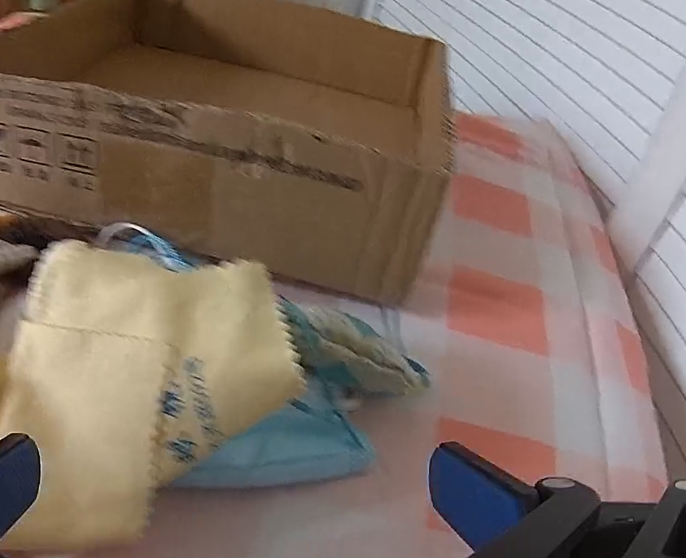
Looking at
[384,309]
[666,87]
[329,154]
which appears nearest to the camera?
[329,154]

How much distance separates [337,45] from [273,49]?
0.051 m

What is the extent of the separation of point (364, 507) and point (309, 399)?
44mm

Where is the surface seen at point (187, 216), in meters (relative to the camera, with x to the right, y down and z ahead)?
(-0.070, -0.029, 0.270)

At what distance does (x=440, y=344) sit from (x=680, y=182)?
0.797 feet

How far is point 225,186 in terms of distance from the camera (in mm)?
257

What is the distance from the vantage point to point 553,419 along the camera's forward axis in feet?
0.864

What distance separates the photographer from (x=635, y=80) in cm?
46.8

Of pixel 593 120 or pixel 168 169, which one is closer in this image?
pixel 168 169

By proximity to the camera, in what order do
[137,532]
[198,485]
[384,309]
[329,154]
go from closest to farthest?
[137,532] < [198,485] < [329,154] < [384,309]

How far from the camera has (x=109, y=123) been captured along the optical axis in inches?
9.59

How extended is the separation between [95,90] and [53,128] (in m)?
0.031

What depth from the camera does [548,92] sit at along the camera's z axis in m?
0.586

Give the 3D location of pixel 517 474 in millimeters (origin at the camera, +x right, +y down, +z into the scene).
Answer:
(74, 78, 234)

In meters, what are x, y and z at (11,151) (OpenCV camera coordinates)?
(-0.157, -0.063, 0.257)

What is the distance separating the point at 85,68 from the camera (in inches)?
15.54

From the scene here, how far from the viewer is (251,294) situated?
0.614 ft

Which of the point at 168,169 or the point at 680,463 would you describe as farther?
the point at 680,463

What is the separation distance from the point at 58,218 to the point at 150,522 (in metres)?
0.168

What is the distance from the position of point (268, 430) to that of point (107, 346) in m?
0.060

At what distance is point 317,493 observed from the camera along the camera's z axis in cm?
20.7

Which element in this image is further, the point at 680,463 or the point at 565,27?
the point at 565,27

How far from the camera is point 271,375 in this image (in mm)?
170
